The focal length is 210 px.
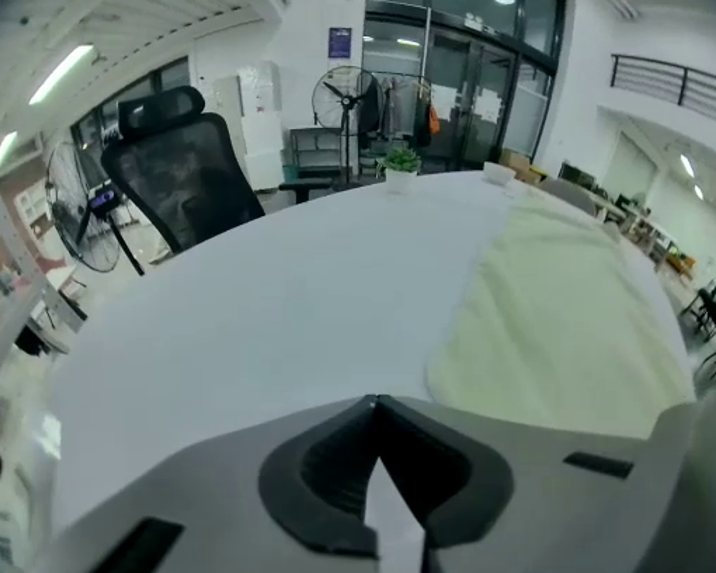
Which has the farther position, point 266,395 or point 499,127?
point 499,127

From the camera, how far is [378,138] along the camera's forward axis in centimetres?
282.2

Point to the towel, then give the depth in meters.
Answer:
[562, 330], 0.157 meters

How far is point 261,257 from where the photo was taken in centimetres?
24.6

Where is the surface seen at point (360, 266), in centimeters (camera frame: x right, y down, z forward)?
(0.2, -2.3, 23.2)

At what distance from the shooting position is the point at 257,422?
0.117 m

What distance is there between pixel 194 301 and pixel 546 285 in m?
0.409

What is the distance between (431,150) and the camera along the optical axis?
302.5cm

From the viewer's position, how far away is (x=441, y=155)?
306.9cm

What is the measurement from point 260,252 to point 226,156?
810 mm

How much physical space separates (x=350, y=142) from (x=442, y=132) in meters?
1.517

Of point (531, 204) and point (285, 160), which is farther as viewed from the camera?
point (285, 160)

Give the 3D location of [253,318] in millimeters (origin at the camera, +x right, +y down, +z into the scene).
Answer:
(-95, 28, 180)

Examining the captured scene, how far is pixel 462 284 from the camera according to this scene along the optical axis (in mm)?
210

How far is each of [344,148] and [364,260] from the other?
9.509 ft

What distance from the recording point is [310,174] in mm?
2871

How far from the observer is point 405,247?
0.259 meters
